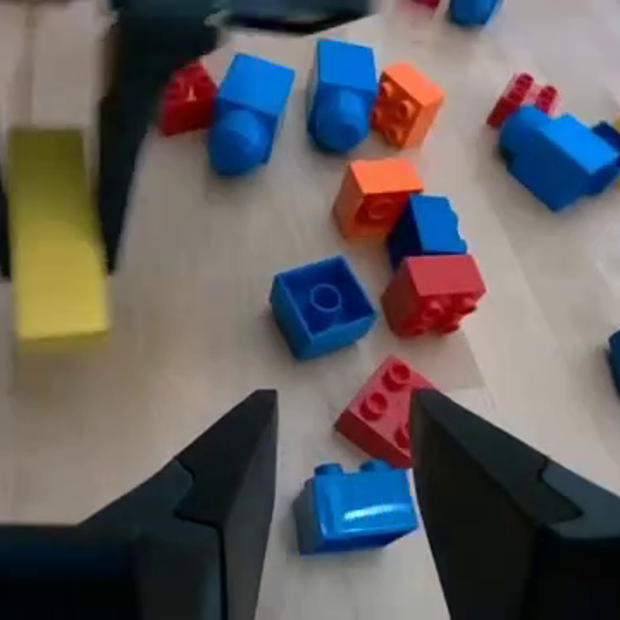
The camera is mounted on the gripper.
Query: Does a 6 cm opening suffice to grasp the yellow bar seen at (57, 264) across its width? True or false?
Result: true
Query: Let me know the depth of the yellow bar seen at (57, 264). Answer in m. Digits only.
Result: 0.156
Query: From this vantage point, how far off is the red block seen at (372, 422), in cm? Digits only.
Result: 20.3
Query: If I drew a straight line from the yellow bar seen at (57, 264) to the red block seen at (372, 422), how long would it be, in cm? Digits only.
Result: 11.9
